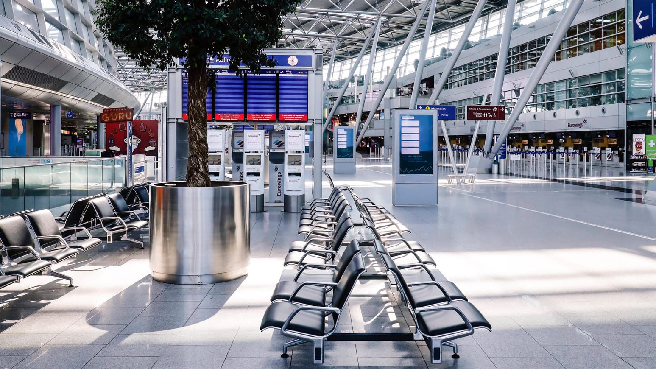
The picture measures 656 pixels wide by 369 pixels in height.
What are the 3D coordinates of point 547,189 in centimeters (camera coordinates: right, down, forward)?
(766, 18, 1700)

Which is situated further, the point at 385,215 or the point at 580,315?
the point at 385,215

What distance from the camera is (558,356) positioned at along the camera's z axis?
3593 millimetres

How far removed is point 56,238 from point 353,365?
434 cm

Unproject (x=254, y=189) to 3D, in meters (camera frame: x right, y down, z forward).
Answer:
(-1.79, 0.12, 12.07)

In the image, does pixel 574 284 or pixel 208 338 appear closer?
pixel 208 338

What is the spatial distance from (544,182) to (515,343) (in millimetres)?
18059

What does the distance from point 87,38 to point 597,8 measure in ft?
93.0

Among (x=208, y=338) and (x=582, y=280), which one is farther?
(x=582, y=280)

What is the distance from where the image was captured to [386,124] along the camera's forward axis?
35.4 m

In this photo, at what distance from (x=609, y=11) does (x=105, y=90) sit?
91.3 feet

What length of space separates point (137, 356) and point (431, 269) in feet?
8.55

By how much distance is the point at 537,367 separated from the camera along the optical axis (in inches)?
135

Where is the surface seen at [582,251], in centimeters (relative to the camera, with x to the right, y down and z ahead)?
(377, 99, 726)

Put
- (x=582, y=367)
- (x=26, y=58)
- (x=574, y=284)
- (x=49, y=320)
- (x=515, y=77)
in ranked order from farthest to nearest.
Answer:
(x=515, y=77), (x=26, y=58), (x=574, y=284), (x=49, y=320), (x=582, y=367)

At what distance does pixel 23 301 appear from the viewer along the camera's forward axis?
4.98 m

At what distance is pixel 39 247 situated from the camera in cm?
592

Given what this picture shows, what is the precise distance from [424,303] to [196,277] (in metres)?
2.98

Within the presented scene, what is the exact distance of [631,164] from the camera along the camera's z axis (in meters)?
25.9

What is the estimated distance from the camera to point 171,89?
1147cm

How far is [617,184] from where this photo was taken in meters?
18.8

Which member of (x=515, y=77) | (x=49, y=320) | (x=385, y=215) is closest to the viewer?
(x=49, y=320)

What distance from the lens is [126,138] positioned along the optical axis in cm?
2018
